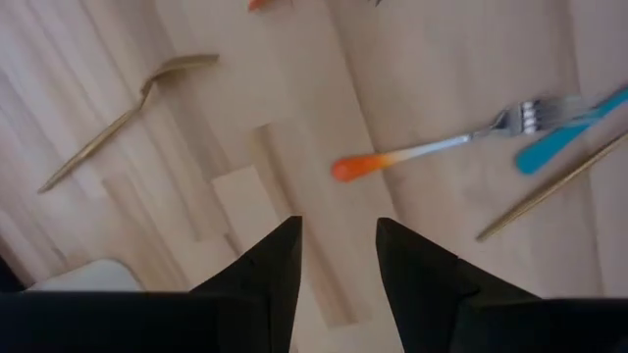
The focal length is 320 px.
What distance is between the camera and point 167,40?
0.227 meters

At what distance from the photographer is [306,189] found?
25.5cm

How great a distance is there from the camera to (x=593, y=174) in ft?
0.739

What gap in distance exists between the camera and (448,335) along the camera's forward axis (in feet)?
0.204

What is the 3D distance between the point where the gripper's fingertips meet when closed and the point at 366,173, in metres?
0.139

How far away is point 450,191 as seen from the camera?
0.795 ft

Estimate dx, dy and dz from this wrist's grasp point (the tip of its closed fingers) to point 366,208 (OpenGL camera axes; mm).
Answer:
(30, -4, -145)

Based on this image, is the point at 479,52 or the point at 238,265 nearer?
the point at 238,265

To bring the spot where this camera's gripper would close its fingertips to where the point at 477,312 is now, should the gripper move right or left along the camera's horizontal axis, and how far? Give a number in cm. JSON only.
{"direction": "right", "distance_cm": 1.7}

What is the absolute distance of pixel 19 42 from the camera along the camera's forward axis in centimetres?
24.0

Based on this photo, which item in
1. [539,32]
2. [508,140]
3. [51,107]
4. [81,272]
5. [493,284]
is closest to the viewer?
[493,284]

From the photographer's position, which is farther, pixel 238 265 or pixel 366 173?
pixel 366 173

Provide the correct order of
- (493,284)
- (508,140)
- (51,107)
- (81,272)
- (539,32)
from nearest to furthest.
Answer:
(493,284), (539,32), (508,140), (51,107), (81,272)

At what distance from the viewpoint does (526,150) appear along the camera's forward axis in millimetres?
224

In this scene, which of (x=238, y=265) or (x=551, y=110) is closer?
(x=238, y=265)

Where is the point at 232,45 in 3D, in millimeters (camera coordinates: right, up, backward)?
(-59, 95, -224)

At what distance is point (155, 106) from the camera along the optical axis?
0.245m

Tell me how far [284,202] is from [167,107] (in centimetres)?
11.7

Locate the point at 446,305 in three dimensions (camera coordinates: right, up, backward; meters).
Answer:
(0.026, -0.025, -0.062)

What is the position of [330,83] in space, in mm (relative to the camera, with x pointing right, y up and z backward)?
(10, 68, -225)

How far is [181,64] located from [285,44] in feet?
0.252

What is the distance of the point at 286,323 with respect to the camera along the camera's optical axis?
0.077 meters

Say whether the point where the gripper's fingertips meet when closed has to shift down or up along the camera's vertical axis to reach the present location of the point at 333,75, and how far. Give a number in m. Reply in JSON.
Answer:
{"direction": "up", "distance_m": 0.092}

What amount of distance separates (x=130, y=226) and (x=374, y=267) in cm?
22.3

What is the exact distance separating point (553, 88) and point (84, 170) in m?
0.368

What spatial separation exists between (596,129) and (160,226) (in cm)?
34.7

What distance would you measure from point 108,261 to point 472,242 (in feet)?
1.083
